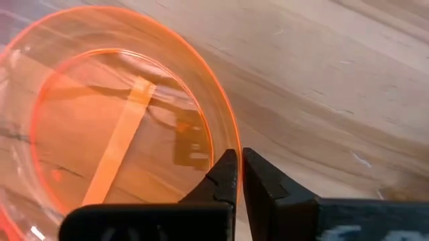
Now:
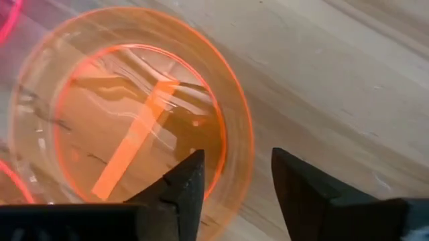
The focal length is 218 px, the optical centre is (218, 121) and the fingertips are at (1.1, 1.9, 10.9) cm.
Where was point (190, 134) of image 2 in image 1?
[174, 136]
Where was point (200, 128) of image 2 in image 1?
[182, 129]
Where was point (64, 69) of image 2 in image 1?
[28, 87]
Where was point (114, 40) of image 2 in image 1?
[80, 48]
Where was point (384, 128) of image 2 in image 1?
[358, 105]
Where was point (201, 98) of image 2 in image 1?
[180, 99]
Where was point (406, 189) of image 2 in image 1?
[385, 164]
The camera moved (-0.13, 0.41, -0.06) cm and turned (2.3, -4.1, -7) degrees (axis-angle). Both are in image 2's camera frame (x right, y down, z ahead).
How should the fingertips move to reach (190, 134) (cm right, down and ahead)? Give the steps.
Same point in image 1: (174, 136)
Lens distortion: small
With the camera's turn undone = (174, 136) rotated by (-2.3, 4.1, 7) degrees = (188, 140)
Parallax in y = 140 - 134 = 6 px, too small to triangulate
Depth by eye: about 13.8 cm
Right of the camera = (x - centre x) * depth / focal length = (190 - 218) * 13.8 / 218 = -1.8 cm
Down from the camera = (y - centre y) * depth / focal length = (134 - 121) * 13.8 / 218 = 0.8 cm
Offset = (right, down, depth) - fingertips = (-1.8, 0.8, 13.8) - (1.1, 1.9, 10.9) = (-2.9, -1.1, 2.9) cm
If I closed now, would that point be between the fingertips? no
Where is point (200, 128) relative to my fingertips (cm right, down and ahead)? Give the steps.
Same point in image 1: (182, 129)
Lens distortion: small
With the camera's turn undone = (182, 129) rotated by (-2.3, 4.1, 7) degrees = (197, 134)
Parallax in y = 134 - 128 = 6 px, too small to triangulate
Depth by eye: about 13.7 cm
Right of the camera = (x - centre x) * depth / focal length = (200 - 218) * 13.7 / 218 = -1.1 cm
Down from the camera = (y - centre y) * depth / focal length = (128 - 121) * 13.7 / 218 = 0.4 cm
Offset = (right, down, depth) - fingertips = (-1.1, 0.4, 13.7) - (1.1, 1.9, 10.9) = (-2.2, -1.5, 2.8) cm
If I closed now, would that point be between the fingertips? no
